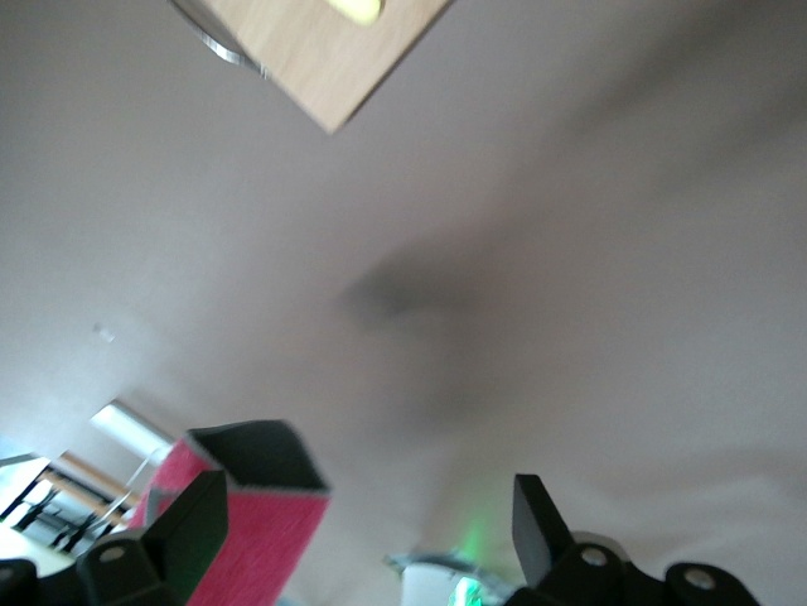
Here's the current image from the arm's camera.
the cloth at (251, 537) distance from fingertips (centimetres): 9.3
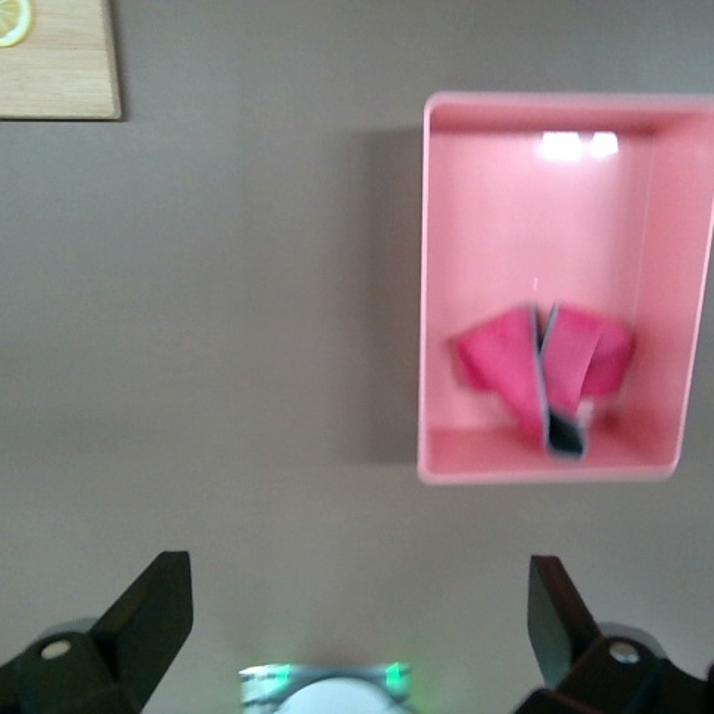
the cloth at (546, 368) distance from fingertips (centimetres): 42.1
